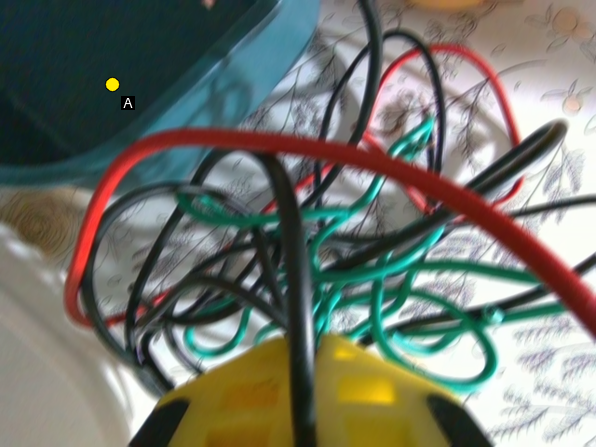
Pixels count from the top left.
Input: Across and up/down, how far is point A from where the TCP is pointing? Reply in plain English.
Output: 9.3 cm to the left and 5.7 cm up in the gripper's frame.
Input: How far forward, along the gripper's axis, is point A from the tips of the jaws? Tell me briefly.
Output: Roughly 11.6 cm ahead of the tips.
